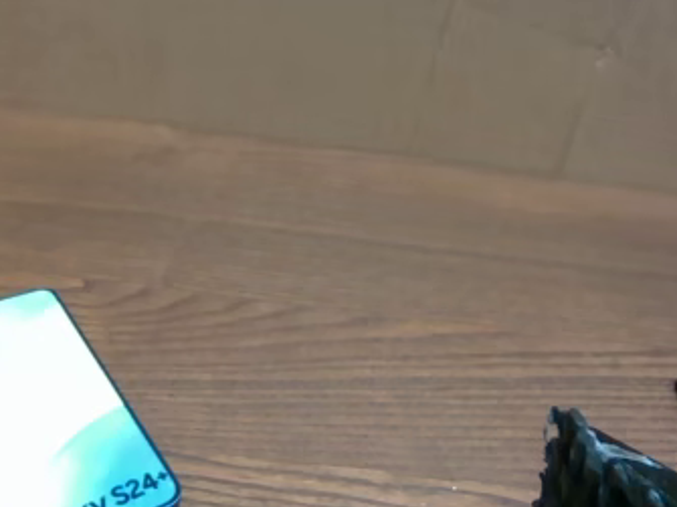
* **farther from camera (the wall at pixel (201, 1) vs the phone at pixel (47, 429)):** the wall
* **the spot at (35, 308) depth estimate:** 34 cm
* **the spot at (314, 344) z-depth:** 38 cm
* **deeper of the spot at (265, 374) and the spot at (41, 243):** the spot at (41, 243)
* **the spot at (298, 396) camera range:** 34 cm
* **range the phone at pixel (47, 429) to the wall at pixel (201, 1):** 40 cm
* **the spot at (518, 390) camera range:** 39 cm
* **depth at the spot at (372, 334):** 40 cm
